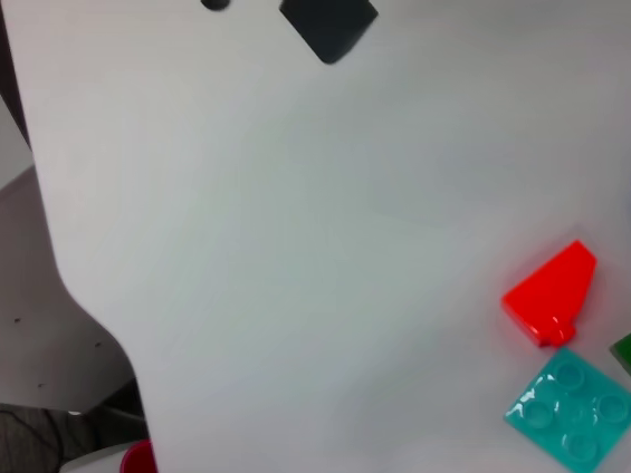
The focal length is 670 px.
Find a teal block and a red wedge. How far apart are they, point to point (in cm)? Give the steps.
Teal block: pixel (573, 412), depth ≈ 21.2 cm
Red wedge: pixel (546, 295), depth ≈ 21.8 cm
Gap across the image ≈ 3.7 cm
Depth gap = 21.8 - 21.2 = 0.6 cm
Total distance = sqrt(gap across the image^2 + depth gap^2) = sqrt(3.7^2 + 0.6^2) = 3.7 cm
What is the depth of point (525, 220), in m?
0.239
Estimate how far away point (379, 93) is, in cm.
26.7
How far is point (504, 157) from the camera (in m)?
0.247
